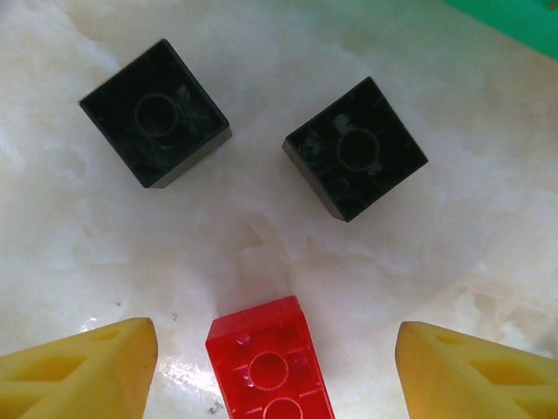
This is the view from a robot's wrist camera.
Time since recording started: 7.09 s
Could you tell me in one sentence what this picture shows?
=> Two black toy bricks and a red one lie on a pale, marbled surface, with yellow gripper fingers at the lower corners and something green at the top right.
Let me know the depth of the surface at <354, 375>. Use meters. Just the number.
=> 0.132
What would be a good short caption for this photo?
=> Toy bricks between yellow gripper fingers
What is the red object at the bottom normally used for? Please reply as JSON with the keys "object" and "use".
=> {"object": "red toy brick", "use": "snapping together with other bricks to build things"}
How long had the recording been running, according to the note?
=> 7.09 s
